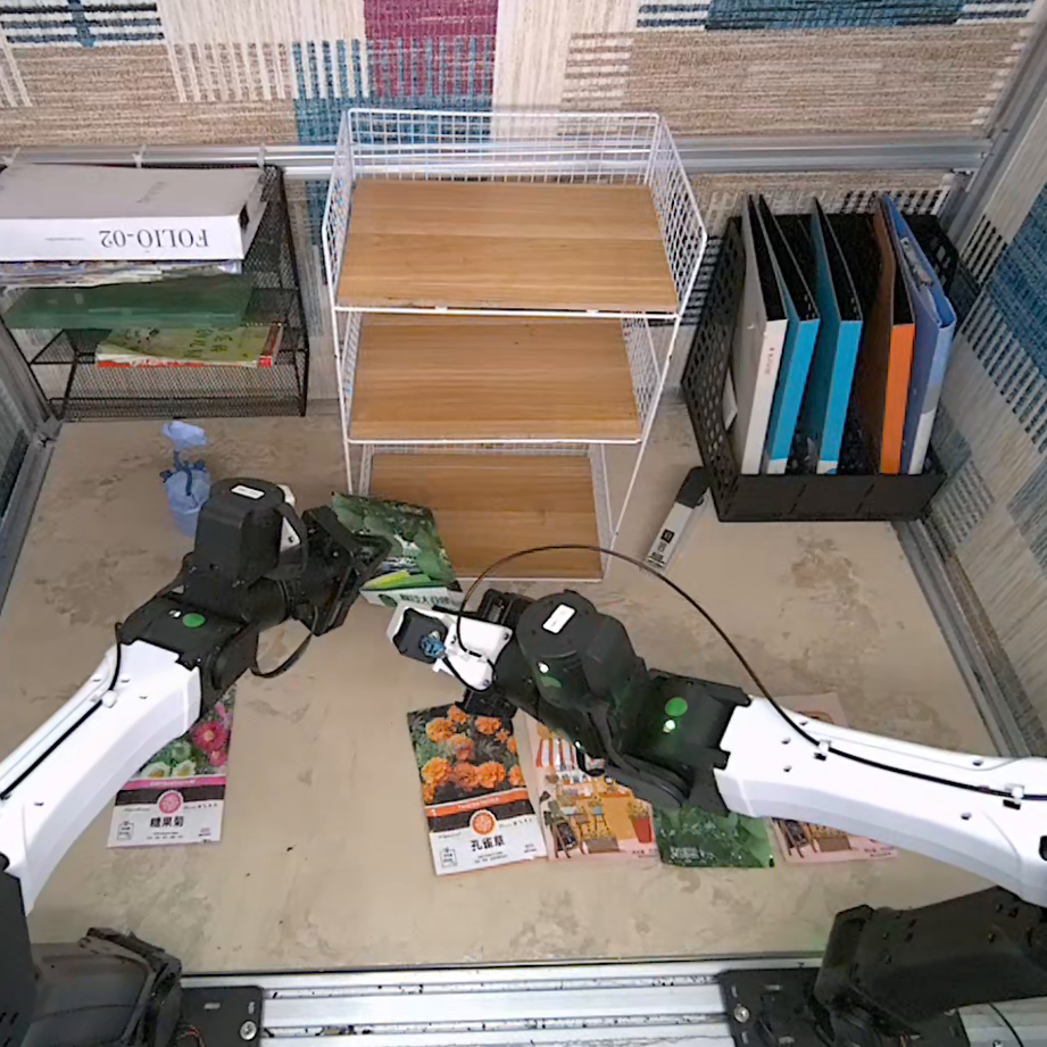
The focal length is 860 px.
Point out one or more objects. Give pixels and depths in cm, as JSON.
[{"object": "green plastic case", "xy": [225, 305], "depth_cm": 101.5}, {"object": "magazine stack under box", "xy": [5, 277], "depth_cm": 79.7}, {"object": "green and red book", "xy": [256, 348], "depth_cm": 102.9}, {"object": "black file organizer", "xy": [819, 342], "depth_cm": 89.3}, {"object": "orange file folder", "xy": [896, 412], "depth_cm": 97.5}, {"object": "black mesh document tray", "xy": [81, 390], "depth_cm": 122.2}]
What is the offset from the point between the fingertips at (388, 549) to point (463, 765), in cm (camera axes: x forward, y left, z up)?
7.4, -7.5, -23.0
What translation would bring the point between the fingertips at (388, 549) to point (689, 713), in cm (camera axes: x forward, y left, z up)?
-24.3, -21.3, -9.3
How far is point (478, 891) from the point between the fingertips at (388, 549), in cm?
33.9
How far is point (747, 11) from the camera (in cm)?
85.9
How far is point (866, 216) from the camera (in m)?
1.042
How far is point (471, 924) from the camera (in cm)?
81.6
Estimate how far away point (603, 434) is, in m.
0.854
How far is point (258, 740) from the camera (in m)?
0.929
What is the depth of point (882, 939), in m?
0.633
